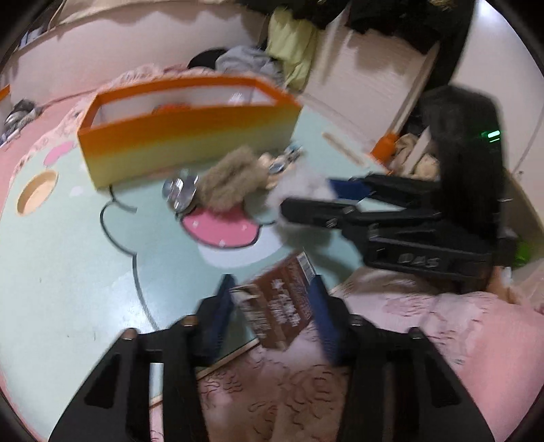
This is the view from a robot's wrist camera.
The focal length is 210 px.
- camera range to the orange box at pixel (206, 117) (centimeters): 17.3
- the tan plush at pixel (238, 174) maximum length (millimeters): 61
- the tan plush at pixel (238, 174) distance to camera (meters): 0.163
